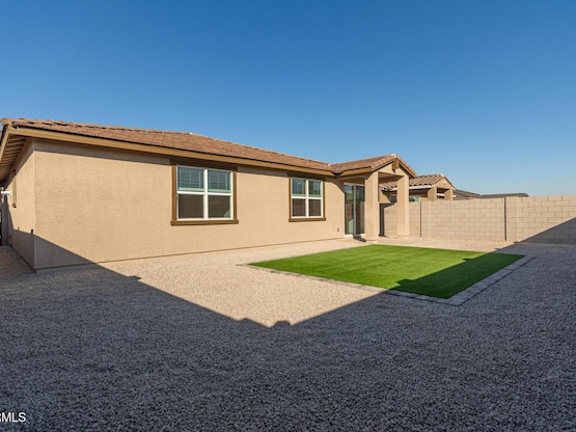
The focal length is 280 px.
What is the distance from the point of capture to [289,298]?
464 centimetres

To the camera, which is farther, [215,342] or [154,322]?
[154,322]

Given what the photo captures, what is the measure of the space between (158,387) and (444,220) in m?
15.2

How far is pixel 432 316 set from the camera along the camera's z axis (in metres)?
3.77

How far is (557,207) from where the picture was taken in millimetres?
11411

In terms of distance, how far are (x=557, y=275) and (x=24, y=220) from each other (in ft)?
44.2

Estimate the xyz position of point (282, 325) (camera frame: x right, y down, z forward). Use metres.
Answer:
(-0.06, 1.36, 3.51)

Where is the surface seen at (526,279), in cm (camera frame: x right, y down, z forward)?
(479, 128, 573)

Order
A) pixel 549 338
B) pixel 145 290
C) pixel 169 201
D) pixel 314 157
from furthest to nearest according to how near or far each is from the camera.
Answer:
pixel 314 157
pixel 169 201
pixel 145 290
pixel 549 338

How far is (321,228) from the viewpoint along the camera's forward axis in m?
13.0

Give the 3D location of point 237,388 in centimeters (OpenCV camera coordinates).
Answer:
(-39, 134, 218)

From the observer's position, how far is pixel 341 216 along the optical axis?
14145 millimetres

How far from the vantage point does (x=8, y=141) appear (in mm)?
6887

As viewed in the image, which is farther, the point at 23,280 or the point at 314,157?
the point at 314,157

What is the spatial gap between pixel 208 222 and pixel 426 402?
26.2 ft

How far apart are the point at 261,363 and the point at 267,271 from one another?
426 centimetres

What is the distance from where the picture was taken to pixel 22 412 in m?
1.93

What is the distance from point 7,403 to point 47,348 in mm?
1011

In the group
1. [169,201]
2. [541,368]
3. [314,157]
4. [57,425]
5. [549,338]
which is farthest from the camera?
[314,157]

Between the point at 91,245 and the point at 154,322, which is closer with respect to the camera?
the point at 154,322

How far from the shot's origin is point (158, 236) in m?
8.09

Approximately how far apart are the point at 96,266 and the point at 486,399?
807 centimetres

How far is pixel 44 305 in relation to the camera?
434 cm
